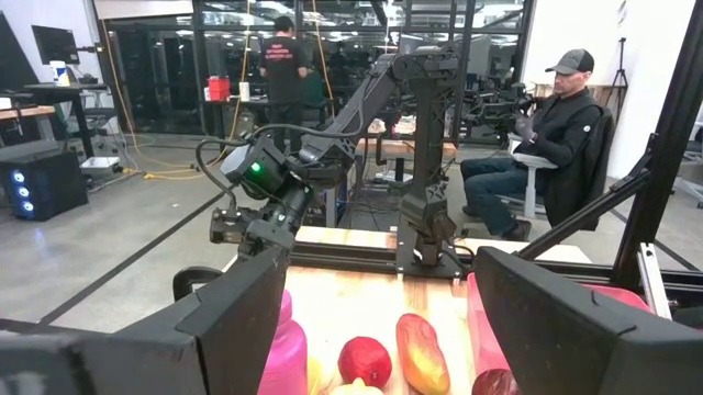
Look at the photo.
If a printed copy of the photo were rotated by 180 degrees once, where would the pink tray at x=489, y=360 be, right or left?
Left.

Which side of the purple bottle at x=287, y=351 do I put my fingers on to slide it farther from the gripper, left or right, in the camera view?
Right.

